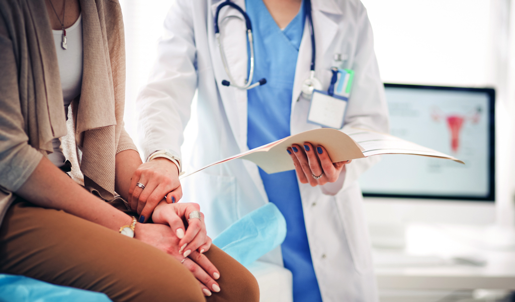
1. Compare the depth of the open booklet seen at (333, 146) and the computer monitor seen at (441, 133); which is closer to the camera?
The open booklet
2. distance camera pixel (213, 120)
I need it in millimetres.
780 millimetres
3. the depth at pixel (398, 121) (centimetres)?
111.2 centimetres
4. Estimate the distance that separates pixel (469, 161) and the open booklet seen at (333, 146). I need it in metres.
0.807 metres
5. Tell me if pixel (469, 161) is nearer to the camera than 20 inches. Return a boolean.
False
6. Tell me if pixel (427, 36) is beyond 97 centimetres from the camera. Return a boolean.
True
